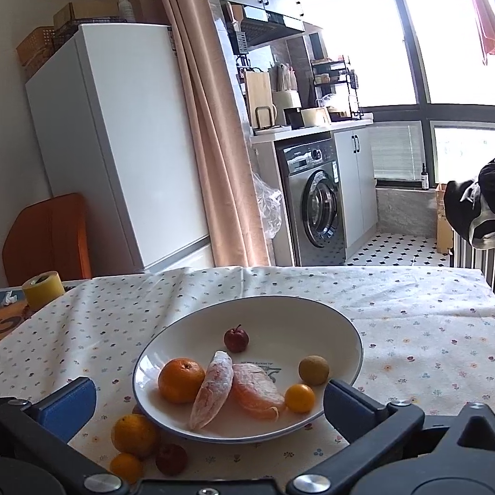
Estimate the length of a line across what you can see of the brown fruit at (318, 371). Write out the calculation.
Actual size ≈ 2.8 cm
Opposite edges: (298, 371), (330, 371)
Size in pixels = 330 - 298 = 32 px
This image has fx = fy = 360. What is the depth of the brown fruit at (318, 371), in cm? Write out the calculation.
Depth = focal length · actual size / size in pixels = 360 · 2.8 / 32 = 31.5 cm
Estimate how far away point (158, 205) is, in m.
1.193
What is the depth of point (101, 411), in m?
0.338
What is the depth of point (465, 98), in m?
1.741
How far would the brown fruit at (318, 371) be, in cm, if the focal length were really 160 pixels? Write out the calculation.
Depth = focal length · actual size / size in pixels = 160 · 2.8 / 32 = 14.0 cm
